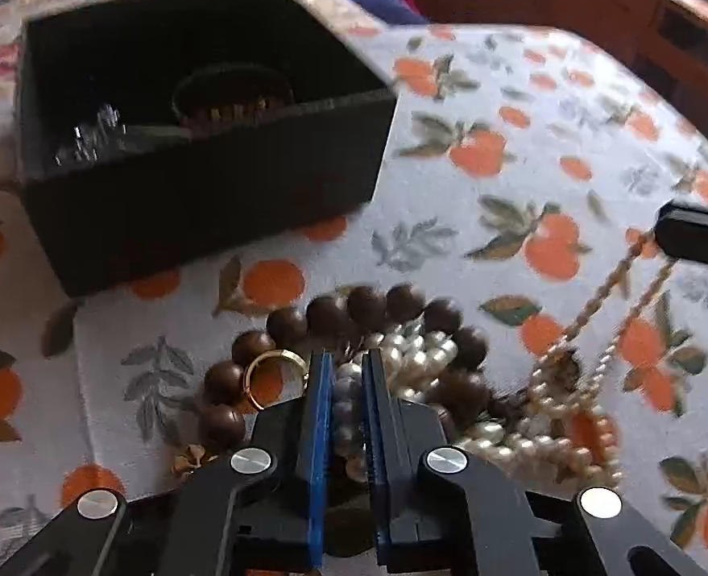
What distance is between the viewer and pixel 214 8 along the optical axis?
0.210m

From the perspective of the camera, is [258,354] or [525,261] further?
[525,261]

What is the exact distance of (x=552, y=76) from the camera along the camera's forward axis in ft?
1.024

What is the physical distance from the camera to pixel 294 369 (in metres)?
0.155

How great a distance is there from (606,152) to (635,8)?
109.6 centimetres

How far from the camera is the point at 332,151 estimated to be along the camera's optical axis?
6.52 inches

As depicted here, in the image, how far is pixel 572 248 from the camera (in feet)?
0.687

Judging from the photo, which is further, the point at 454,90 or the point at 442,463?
the point at 454,90

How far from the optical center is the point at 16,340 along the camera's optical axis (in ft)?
0.467

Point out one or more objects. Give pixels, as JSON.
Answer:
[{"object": "beaded chain", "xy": [585, 317]}, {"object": "black box", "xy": [196, 129]}]

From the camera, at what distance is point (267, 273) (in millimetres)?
177

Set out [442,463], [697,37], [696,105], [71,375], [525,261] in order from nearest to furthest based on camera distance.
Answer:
[442,463] < [71,375] < [525,261] < [697,37] < [696,105]

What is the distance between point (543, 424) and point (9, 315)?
7.44 inches

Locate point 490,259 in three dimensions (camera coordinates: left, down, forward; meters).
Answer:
(-0.056, -0.011, 0.198)

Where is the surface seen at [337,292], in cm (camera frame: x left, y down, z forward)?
(0.6, 0.2, 17.7)

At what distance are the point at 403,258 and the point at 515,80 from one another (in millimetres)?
185

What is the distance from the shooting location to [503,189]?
0.225m

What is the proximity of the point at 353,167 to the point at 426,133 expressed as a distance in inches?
3.20
